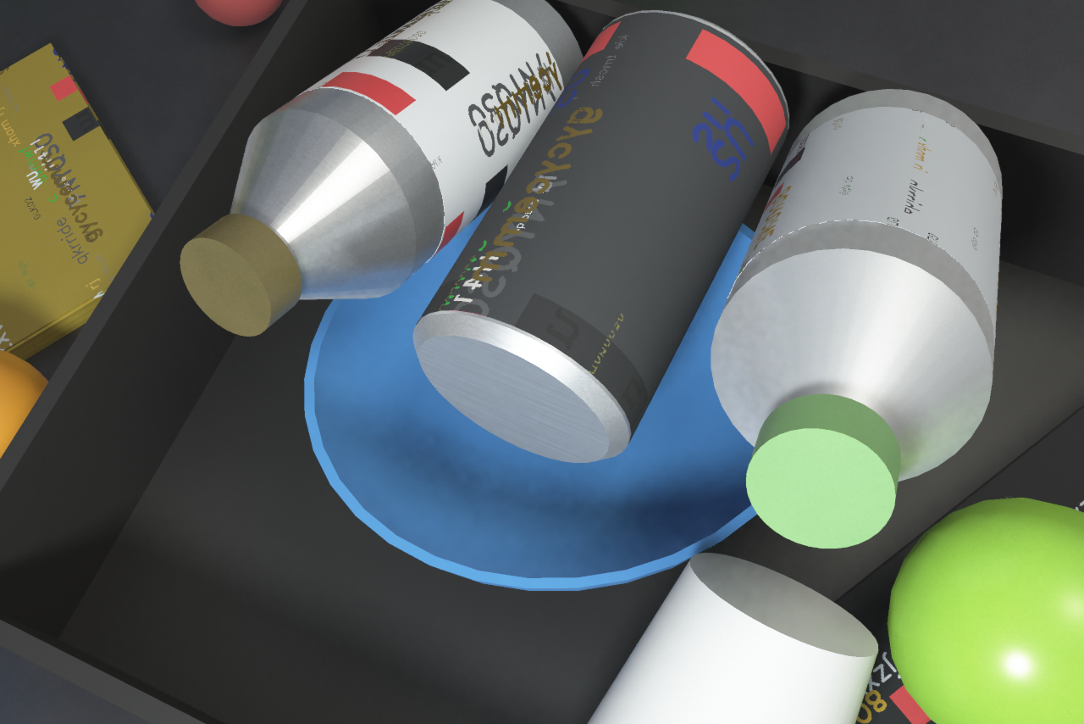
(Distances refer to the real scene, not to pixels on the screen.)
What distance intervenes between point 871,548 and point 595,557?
0.330ft

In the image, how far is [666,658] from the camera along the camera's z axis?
30.8 cm

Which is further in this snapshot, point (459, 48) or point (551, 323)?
point (459, 48)

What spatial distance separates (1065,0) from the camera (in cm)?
48.1

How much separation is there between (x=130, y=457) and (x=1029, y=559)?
0.286 metres

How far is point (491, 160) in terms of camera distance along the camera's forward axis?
37.5 cm

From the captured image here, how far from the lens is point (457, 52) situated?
0.375m

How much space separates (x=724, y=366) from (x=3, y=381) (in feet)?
0.813

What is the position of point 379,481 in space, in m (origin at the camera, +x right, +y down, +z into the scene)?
(-0.048, 0.035, 0.375)

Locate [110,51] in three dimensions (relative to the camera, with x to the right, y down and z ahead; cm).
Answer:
(-18.0, -13.0, 52.9)

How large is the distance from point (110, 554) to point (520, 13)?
0.750 feet

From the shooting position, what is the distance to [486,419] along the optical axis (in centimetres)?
36.2

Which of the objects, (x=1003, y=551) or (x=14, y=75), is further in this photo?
(x=14, y=75)

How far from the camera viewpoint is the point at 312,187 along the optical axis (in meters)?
0.335

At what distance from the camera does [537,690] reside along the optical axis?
1.312 ft

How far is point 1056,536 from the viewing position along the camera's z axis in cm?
29.8

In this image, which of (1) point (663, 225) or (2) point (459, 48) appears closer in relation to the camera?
(1) point (663, 225)
